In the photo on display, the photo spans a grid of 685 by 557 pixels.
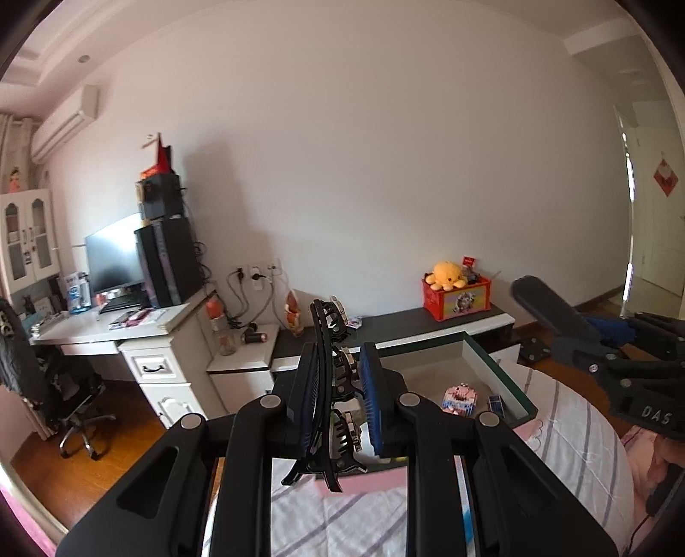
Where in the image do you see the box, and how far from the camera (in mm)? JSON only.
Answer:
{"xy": [497, 377], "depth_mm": 328}

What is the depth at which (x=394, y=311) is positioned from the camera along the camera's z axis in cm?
141.5

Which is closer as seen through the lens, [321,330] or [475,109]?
[321,330]

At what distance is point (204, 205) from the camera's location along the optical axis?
1.199 meters

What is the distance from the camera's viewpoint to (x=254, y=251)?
1282 millimetres

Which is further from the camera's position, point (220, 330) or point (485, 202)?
point (485, 202)

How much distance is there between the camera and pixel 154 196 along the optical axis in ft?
2.959

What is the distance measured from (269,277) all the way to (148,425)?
123.4 cm

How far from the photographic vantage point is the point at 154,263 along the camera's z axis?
0.916 metres

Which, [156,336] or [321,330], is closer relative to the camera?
[321,330]

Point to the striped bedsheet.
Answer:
[570, 429]

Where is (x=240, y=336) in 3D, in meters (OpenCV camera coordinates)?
(-0.472, 0.269, 1.221)

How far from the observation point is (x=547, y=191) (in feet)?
4.190

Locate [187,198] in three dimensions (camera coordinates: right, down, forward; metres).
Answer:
(-0.781, -0.439, 1.180)

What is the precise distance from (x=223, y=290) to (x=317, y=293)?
1.660ft

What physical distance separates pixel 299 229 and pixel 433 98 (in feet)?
3.425

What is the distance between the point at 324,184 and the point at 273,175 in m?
0.255

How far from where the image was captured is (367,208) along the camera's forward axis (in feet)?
4.154

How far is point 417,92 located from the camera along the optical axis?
1109 millimetres
